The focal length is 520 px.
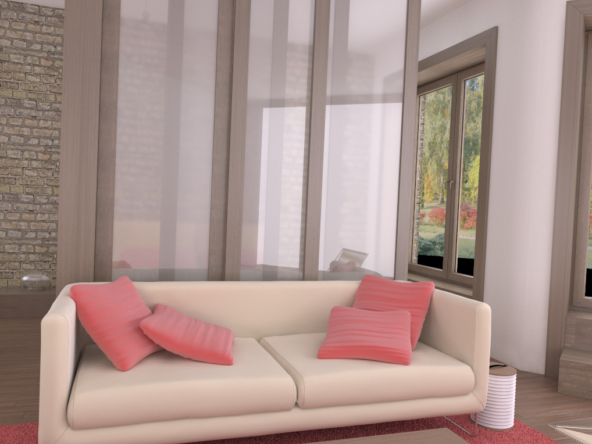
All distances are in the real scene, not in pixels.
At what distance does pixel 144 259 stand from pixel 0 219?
3.05 m

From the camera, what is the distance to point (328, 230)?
3563 mm

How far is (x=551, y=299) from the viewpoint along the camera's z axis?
398 centimetres

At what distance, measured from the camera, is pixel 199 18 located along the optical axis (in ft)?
10.9

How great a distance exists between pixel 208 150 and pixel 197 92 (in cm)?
38

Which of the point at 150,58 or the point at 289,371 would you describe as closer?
the point at 289,371

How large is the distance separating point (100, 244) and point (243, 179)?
3.23 ft

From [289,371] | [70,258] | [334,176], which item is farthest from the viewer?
[334,176]

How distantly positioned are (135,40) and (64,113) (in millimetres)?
639

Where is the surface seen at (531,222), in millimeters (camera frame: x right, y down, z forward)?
(1863, 7, 4074)

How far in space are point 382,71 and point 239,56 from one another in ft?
3.34

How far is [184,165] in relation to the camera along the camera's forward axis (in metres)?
3.32

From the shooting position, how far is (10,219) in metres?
5.45

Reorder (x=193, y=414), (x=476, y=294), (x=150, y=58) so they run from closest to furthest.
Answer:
(x=193, y=414)
(x=150, y=58)
(x=476, y=294)

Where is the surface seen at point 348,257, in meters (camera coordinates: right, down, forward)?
(0.37, 0.25, 3.62)

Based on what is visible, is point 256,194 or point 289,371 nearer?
point 289,371

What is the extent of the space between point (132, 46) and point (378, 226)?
6.61ft

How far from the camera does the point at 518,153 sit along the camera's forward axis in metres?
4.22

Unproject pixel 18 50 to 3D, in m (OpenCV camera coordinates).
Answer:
(-2.91, -1.80, 5.41)

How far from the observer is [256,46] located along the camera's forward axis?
340 cm

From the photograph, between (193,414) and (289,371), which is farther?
(289,371)

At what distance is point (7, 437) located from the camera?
101 inches

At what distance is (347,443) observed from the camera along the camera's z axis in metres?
1.85
